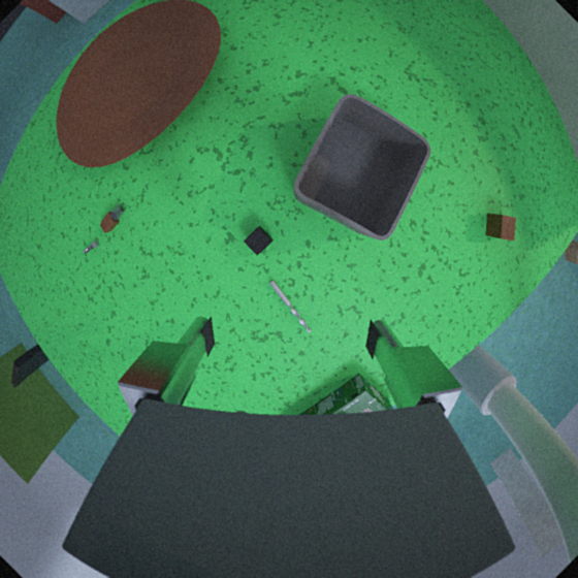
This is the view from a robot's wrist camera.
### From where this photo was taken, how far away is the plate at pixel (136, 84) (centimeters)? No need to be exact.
18 centimeters

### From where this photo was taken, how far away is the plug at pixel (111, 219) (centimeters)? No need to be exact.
22 centimeters

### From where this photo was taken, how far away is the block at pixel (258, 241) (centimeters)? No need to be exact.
22 centimeters

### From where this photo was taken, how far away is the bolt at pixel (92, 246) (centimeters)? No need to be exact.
23 centimeters

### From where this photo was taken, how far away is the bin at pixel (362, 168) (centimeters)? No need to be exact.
21 centimeters

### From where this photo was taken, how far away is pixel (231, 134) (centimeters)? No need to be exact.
21 centimeters

